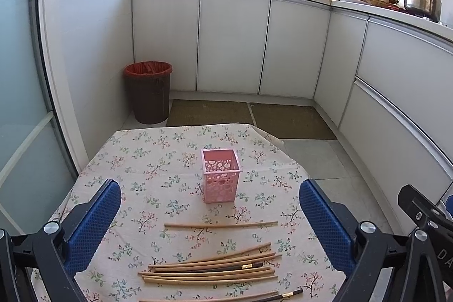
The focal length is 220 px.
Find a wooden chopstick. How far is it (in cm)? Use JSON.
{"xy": [273, 292], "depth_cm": 28.8}
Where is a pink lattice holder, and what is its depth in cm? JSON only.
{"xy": [214, 173], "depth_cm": 41.7}
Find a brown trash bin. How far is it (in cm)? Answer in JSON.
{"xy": [146, 80], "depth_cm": 104.5}
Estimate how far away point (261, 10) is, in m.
1.128
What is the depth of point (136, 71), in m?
1.198
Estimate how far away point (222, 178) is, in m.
0.428
